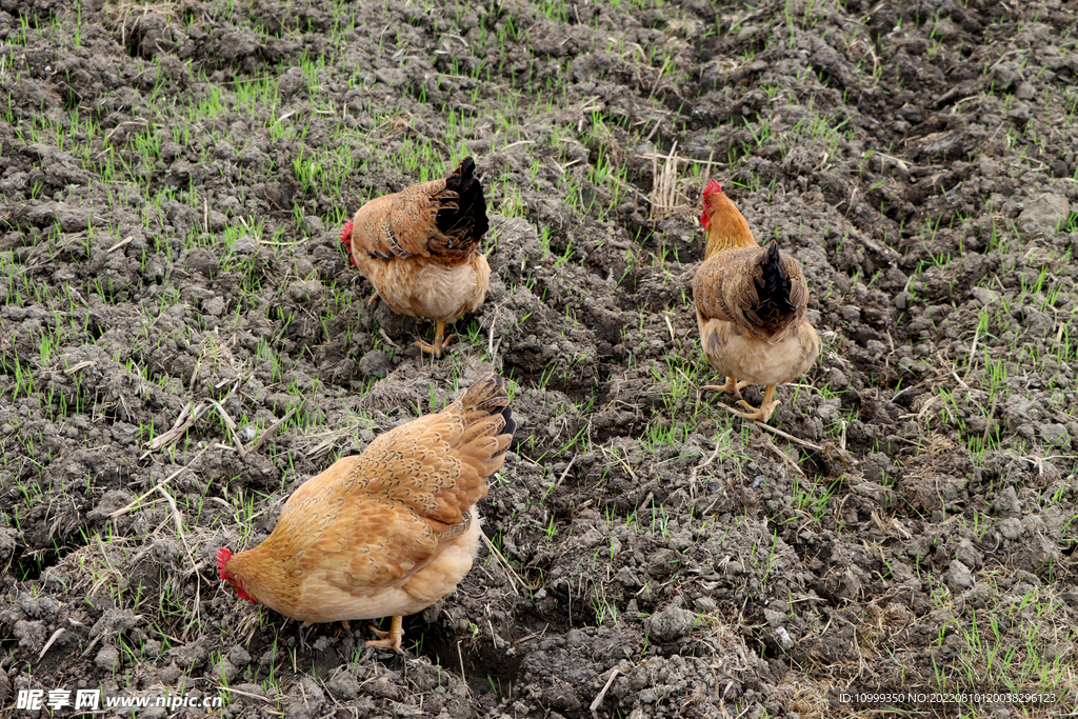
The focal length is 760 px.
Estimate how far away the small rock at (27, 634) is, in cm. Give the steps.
Opposite edges: (13, 632), (46, 632)
Actual size ≈ 14.9 cm
Size in the image = 46 - 13 = 33 px
Depth = focal length × actual size / size in the image = 760 × 14.9 / 33 = 343.2 cm
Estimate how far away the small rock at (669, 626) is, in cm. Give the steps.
Opposite edges: (650, 635), (693, 613)
Actual size ≈ 23.1 cm
Size in the image = √((693 - 650)² + (635 - 613)²) = 48 px
Depth = focal length × actual size / size in the image = 760 × 23.1 / 48 = 365.8 cm
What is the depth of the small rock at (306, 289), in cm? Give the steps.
Opposite edges: (288, 291), (324, 288)
Actual size ≈ 24.5 cm
Size in the image = √((324 - 288)² + (291 - 288)²) = 36 px
Depth = focal length × actual size / size in the image = 760 × 24.5 / 36 = 517.2 cm
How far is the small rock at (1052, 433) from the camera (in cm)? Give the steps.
Opposite edges: (1039, 436), (1070, 436)
Actual size ≈ 18.0 cm
Size in the image = 1070 - 1039 = 31 px
Depth = focal length × actual size / size in the image = 760 × 18.0 / 31 = 441.3 cm
